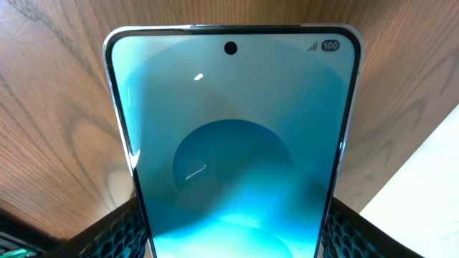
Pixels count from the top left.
Query: what depth is the phone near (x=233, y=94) at
I need it in centimeters.
Result: 6.9
Query: Should the arm shift up or down, in the image from its camera, to be aimed at the phone?
Result: up
